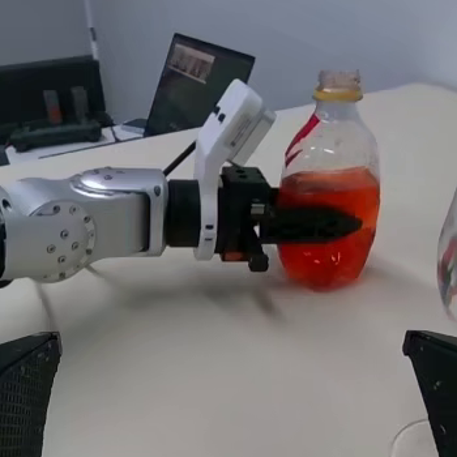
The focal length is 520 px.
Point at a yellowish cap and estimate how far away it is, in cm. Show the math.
Location: (337, 86)
Endpoints: (317, 86), (359, 86)
Size in the image = 359 - 317 = 42 px
Real size ≈ 2.6 cm
Distance from the camera = focal length * real size / size in the image = 520 * 2.6 / 42 = 32.2 cm
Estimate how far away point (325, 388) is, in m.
0.312
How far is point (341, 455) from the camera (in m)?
0.272
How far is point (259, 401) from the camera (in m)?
0.307
